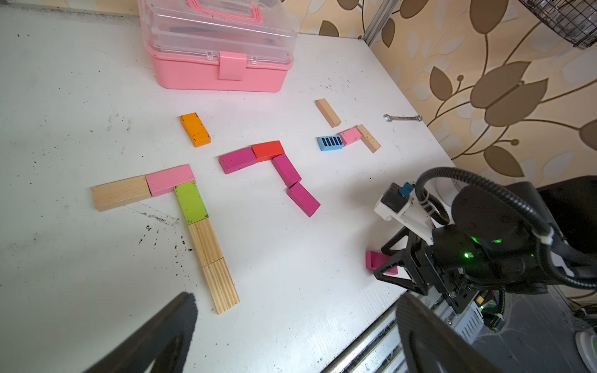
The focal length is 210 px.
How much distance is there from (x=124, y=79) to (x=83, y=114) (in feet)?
0.30

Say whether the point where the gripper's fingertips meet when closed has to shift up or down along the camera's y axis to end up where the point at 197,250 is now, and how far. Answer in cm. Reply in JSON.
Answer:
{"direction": "down", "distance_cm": 3.1}

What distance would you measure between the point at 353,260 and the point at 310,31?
2.261ft

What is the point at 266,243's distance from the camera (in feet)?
1.08

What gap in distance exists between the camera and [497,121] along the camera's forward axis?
23.07 inches

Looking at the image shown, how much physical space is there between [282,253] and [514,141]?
0.69 metres

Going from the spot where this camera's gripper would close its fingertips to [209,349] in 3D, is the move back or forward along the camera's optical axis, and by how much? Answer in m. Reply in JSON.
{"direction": "forward", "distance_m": 0.157}

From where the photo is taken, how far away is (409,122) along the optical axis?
0.65 metres

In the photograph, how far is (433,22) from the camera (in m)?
0.66

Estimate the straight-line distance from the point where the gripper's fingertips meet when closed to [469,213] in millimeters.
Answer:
213

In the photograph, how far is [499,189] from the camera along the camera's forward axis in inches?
6.97

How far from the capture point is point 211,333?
259mm

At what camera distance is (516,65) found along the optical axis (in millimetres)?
536

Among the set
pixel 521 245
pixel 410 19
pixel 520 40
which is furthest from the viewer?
pixel 410 19

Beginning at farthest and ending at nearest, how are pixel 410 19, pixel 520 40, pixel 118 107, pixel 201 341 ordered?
1. pixel 410 19
2. pixel 520 40
3. pixel 118 107
4. pixel 201 341

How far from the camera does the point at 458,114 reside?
2.163 ft

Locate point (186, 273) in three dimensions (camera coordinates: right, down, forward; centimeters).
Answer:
(-14.8, 10.9, 27.6)

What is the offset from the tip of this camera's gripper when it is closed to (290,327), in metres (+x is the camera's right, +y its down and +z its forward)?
(-0.010, 0.137, 0.197)

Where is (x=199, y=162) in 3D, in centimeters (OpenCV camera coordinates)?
(-16.4, -3.6, 34.9)

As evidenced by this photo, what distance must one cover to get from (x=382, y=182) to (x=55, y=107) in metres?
0.59

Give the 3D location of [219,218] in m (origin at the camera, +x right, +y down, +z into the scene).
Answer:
(-0.121, 0.048, 0.321)

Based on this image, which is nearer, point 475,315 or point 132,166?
point 132,166

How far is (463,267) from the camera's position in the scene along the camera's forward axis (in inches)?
10.64

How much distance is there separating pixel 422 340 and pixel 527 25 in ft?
2.60

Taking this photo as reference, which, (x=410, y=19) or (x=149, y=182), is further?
(x=410, y=19)

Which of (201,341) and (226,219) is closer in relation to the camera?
(201,341)

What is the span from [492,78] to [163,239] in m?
0.86
